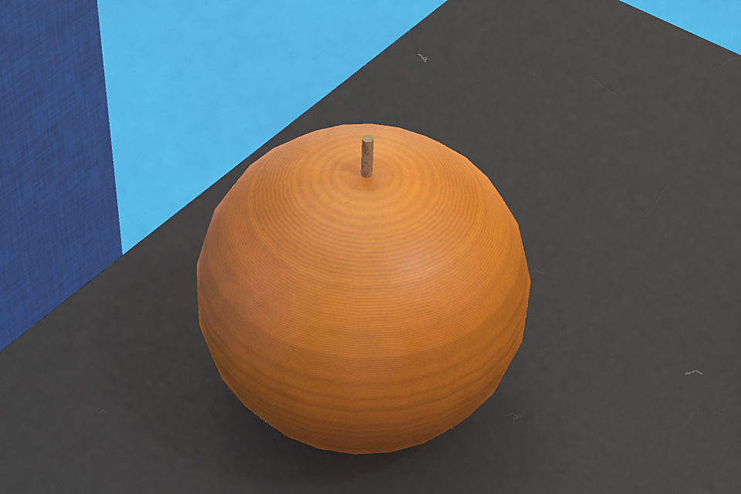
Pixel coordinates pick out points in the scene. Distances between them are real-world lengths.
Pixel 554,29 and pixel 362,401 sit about 19.6 cm from each other.
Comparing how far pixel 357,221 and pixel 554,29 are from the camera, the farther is pixel 554,29.
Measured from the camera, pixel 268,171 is 39.1 cm away.
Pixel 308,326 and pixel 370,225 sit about 2.5 cm from each other.
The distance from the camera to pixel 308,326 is 37.3 cm.
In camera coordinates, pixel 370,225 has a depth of 37.5 cm.
